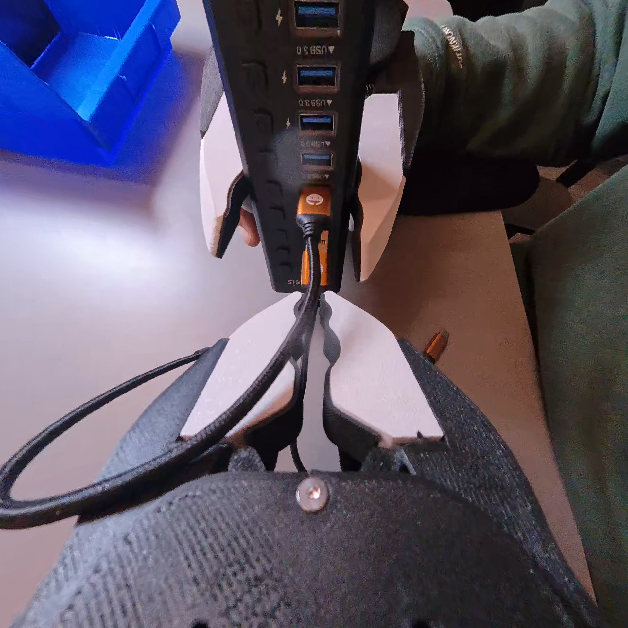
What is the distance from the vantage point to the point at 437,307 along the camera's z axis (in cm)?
22.8

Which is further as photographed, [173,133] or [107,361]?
[173,133]

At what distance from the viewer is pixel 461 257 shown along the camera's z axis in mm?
246

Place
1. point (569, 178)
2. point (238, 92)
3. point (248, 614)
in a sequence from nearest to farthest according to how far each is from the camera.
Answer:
1. point (248, 614)
2. point (238, 92)
3. point (569, 178)

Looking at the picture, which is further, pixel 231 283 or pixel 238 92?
pixel 231 283

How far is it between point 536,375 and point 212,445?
257mm

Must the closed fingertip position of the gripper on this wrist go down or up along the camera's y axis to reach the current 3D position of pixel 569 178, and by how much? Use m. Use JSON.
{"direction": "up", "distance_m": 0.251}

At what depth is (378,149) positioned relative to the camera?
130 mm

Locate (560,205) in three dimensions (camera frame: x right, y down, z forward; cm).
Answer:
(34.5, -15.1, 36.9)

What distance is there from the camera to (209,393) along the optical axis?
0.244 ft

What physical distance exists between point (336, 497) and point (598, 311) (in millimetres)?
237

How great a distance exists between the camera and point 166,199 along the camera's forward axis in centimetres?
24.8

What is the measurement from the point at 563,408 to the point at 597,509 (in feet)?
0.203

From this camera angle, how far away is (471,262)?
0.245 metres

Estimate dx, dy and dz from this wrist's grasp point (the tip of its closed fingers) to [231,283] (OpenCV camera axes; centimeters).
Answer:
(-7.0, -1.7, 8.1)

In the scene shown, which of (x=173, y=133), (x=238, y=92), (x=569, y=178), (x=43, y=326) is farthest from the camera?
(x=569, y=178)

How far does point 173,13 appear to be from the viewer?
27.9 centimetres

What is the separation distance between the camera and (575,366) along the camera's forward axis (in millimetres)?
189

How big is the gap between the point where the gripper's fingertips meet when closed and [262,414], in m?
0.084

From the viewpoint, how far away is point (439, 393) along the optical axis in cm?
7.5

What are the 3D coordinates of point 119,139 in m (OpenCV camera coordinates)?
(-0.178, -0.159, 0.240)

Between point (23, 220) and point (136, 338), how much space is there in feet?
0.514

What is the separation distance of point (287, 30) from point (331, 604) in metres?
0.130

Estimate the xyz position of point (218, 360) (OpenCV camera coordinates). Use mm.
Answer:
(-31, 15, 85)

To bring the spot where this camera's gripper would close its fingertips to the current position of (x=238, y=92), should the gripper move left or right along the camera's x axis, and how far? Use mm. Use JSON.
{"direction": "left", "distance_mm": 25}

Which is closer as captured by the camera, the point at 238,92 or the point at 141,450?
the point at 141,450

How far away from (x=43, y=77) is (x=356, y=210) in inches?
15.91
